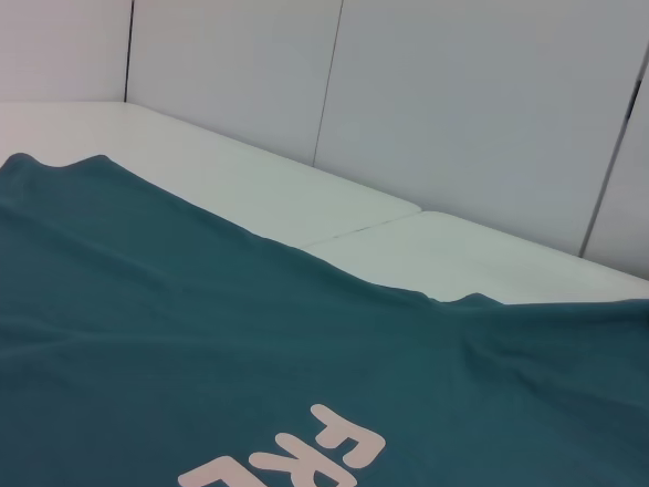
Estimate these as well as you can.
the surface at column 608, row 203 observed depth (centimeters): 76.0
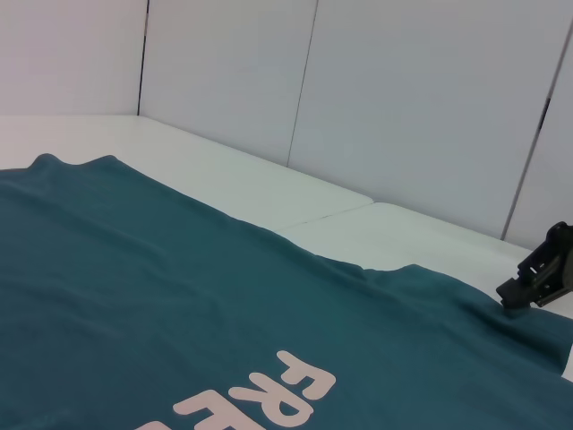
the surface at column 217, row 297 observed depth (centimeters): 43.9
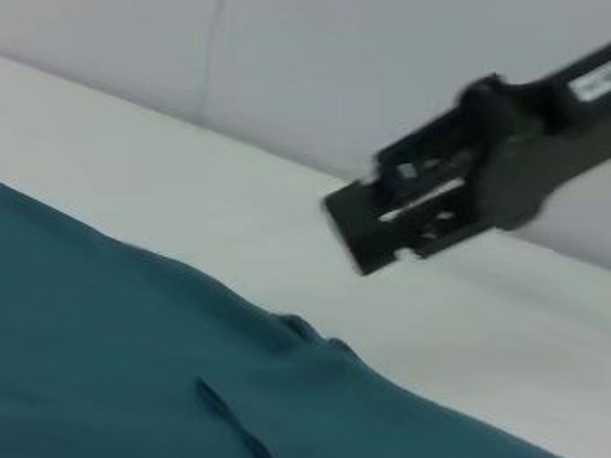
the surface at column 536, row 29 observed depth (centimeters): 81.2
